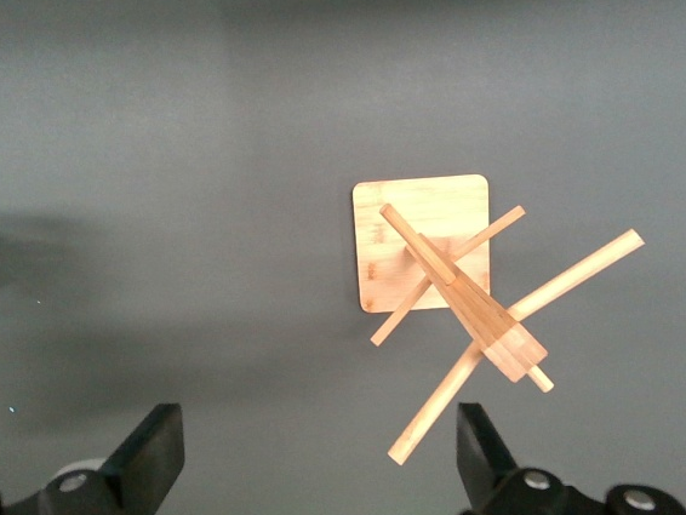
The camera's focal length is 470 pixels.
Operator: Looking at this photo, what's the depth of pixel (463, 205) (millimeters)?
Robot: It's roughly 558 mm from the lens.
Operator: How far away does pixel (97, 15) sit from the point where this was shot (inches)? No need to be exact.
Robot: Close to 21 in.
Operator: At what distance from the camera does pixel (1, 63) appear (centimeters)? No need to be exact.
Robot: It's about 54 cm away.
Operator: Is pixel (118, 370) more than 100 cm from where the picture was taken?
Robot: no
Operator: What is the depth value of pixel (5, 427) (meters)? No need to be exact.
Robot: 0.62 m.
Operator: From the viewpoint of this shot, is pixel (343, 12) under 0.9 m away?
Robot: yes
